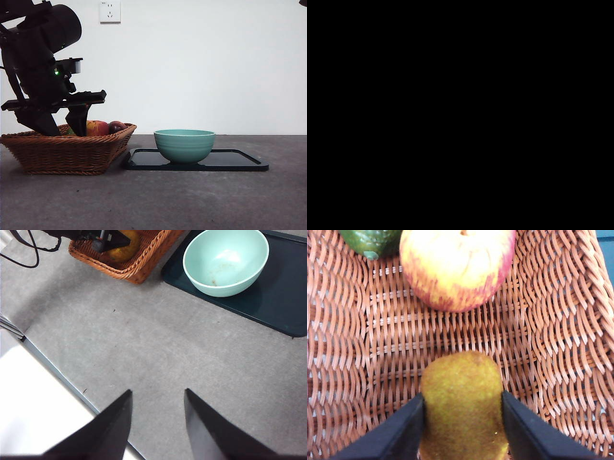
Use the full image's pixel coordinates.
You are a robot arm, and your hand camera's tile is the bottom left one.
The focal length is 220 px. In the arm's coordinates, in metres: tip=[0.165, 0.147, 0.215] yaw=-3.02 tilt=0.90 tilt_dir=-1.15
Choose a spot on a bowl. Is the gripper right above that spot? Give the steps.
Bowl: pixel (225, 259)
Spot straight below the gripper: (208, 431)
Offset right in the image ≈ 0.059 m
Offset up in the image ≈ 0.274 m
Image right, in the arm's axes = (cos(yaw), sin(yaw)) = (cos(-3.02), sin(-3.02)) = (-0.993, -0.121)
Image up, in the arm's axes = (-sin(yaw), cos(yaw)) = (0.121, -0.993)
Move = offset right × image right + offset up × image up = 0.059 × (-0.993, -0.121) + 0.274 × (0.121, -0.993) = (-0.025, -0.279) m
Goal = tip + move = (0.165, 0.147) + (-0.025, -0.279) = (0.140, -0.132) m
Length of the move = √((-0.025)² + (-0.279)²) = 0.280 m
Lined up (within 0.02 m)? 0.280 ≥ 0.02, so no
